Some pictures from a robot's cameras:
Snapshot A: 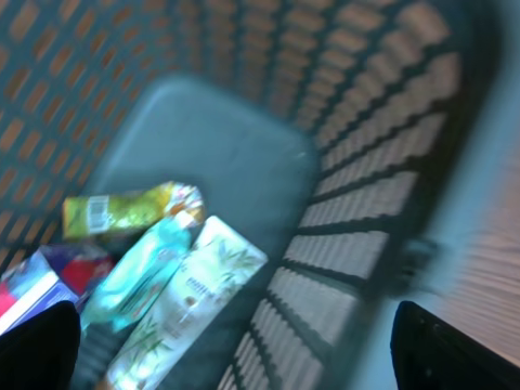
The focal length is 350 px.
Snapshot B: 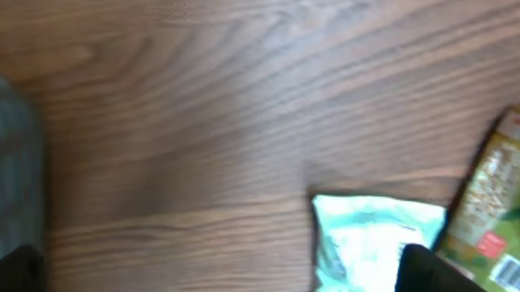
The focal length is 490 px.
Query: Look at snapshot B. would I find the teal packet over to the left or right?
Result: Right.
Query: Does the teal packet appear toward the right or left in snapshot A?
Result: Left.
